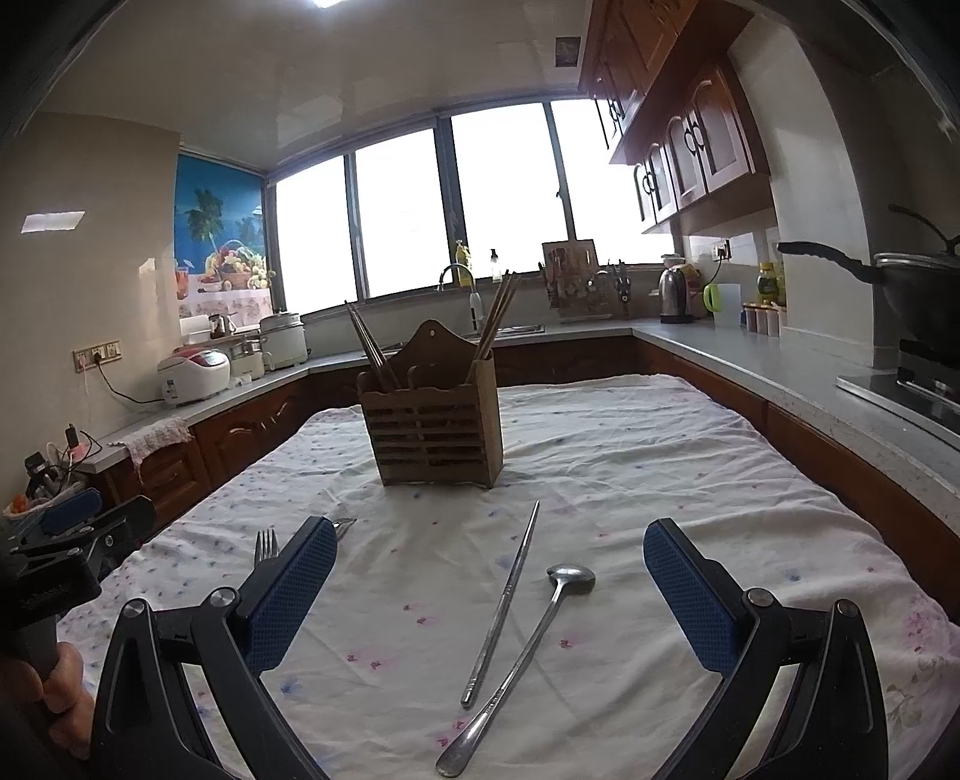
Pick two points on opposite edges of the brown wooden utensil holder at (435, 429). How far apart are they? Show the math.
True size ≈ 19.1 cm
Opposite edges: (421, 324), (436, 482)
Apparent size = √((436 − 421)² + (482 − 324)²) = 159 px
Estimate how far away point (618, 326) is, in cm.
140.3
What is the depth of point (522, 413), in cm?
63.8
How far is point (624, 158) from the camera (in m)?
1.530
